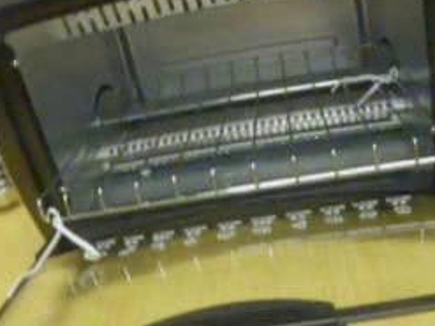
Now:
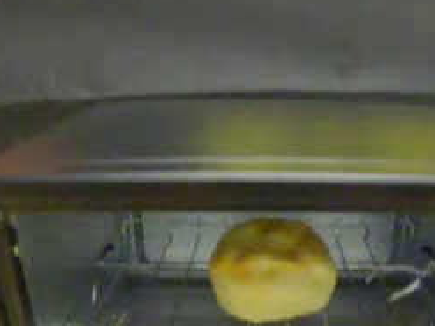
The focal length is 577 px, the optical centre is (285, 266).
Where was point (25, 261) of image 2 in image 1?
[25, 74]
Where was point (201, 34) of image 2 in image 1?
out of view
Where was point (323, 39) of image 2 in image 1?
out of view
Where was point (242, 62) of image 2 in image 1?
out of view
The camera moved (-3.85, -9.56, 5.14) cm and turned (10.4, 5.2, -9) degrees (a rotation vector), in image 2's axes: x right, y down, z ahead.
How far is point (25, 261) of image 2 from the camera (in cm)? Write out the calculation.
Match in image 1: (25, 74)
Lens distortion: too large to triangulate
Estimated depth ≈ 24.7 cm
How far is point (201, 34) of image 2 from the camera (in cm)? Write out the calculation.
Match in image 1: out of view, so can't triangulate
Estimated depth ≈ 57.3 cm
